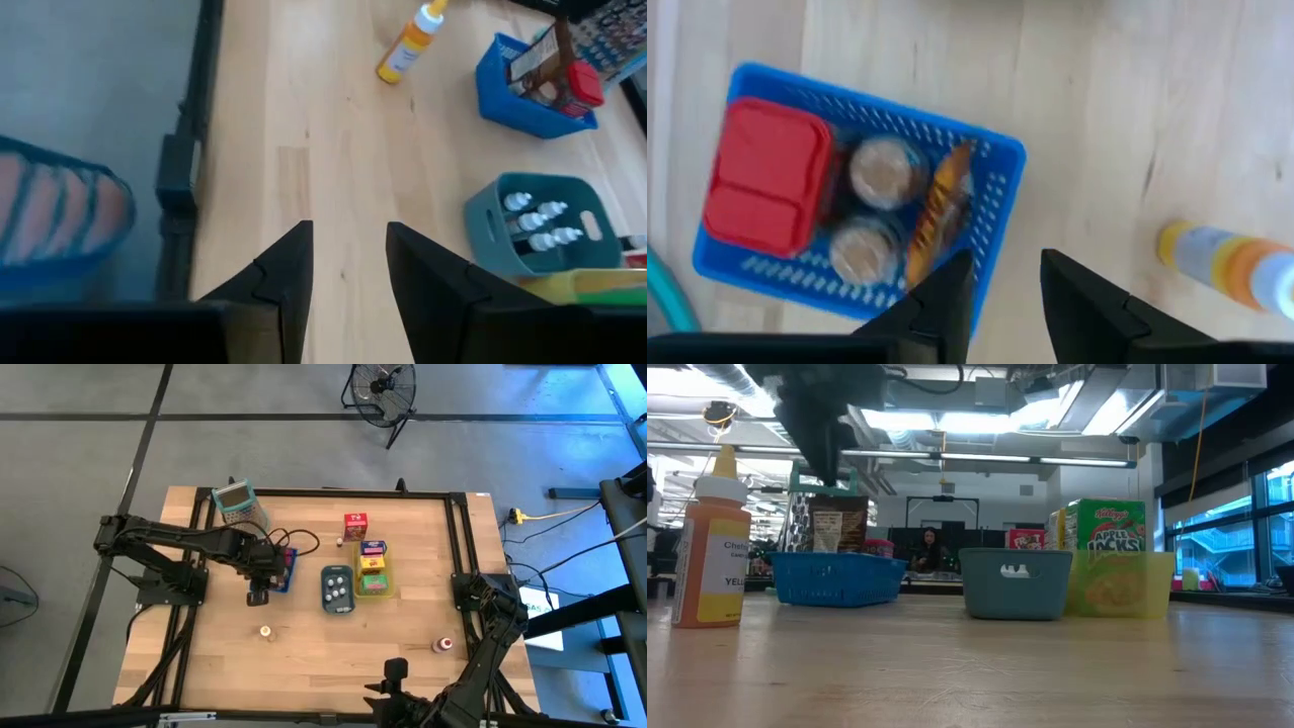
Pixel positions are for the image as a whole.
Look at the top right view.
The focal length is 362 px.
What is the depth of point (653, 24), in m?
0.23
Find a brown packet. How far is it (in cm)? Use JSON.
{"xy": [936, 209], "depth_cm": 18.1}
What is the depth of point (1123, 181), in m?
0.24
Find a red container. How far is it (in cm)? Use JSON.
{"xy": [763, 174], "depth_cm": 15.6}
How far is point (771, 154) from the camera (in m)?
0.15
